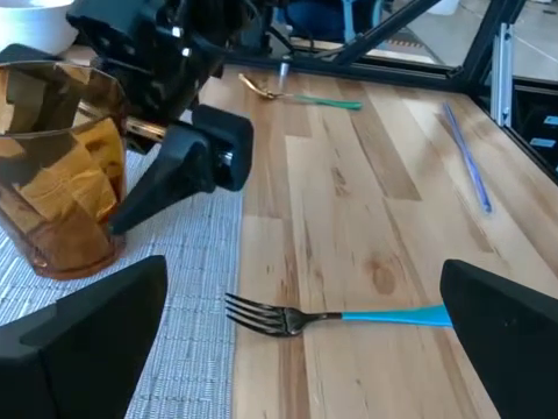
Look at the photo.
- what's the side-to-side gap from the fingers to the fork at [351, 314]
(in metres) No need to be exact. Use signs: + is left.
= -0.04
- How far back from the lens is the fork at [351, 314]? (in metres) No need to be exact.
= 0.25
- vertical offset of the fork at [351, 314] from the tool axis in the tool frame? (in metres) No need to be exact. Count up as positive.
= -0.09
